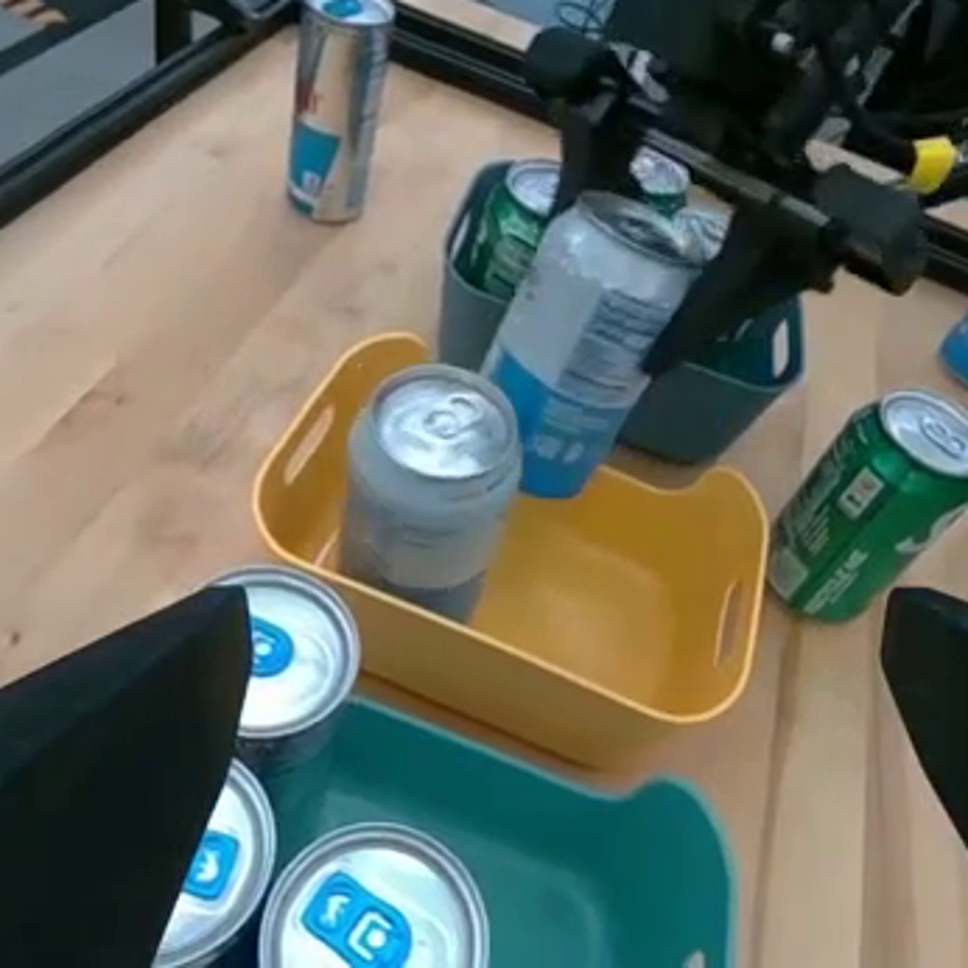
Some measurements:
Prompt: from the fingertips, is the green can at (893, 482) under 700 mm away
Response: yes

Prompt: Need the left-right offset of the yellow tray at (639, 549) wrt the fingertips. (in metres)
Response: right: 0.060 m

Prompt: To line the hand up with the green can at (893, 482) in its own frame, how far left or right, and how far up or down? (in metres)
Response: right: 0.164 m, then down: 0.086 m

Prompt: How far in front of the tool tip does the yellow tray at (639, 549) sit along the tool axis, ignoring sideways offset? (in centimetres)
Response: 32.6 cm

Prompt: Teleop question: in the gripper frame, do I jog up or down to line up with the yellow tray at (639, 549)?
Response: down

